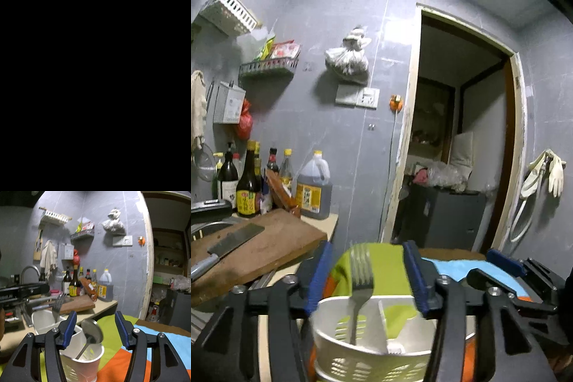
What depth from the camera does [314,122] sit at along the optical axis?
666mm

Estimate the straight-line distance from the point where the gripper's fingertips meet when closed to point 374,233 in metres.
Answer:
0.676

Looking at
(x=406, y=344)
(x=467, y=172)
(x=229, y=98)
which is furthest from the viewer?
(x=467, y=172)

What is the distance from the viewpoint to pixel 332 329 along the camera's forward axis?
0.148 metres

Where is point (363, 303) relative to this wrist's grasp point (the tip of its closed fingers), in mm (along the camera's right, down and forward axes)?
(-4, 73, 29)

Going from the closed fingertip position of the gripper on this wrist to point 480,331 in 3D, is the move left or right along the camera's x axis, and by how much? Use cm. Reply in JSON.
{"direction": "right", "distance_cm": 6.1}

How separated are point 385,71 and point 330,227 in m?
0.682

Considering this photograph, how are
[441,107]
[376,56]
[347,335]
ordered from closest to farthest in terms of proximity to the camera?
[347,335] < [376,56] < [441,107]

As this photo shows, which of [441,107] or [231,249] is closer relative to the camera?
[231,249]

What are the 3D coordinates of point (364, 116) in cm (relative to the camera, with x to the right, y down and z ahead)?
(-6.8, -30.1, 68.9)

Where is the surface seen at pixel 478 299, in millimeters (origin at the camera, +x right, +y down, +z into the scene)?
(50, 53, 68)

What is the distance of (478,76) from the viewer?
140.8cm

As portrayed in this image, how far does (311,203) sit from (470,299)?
635 mm

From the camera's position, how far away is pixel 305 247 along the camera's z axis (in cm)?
35.8

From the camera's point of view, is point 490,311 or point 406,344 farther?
point 406,344

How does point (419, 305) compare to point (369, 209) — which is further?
point (369, 209)

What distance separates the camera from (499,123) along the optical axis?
46.27 inches

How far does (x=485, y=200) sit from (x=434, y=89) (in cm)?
147.7

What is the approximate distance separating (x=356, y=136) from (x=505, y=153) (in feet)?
3.002

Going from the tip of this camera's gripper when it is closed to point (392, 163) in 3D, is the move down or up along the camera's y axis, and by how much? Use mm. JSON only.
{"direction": "up", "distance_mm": 156}

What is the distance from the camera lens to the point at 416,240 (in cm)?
139.3

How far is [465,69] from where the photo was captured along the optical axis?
147.1 cm

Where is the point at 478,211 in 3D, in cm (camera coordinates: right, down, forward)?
(76.3, 15.0, 127.6)

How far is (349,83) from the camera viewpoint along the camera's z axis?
0.645 meters

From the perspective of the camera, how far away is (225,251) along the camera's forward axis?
0.274m

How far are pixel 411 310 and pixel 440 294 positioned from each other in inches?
5.61

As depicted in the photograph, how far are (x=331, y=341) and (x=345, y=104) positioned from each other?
746 mm
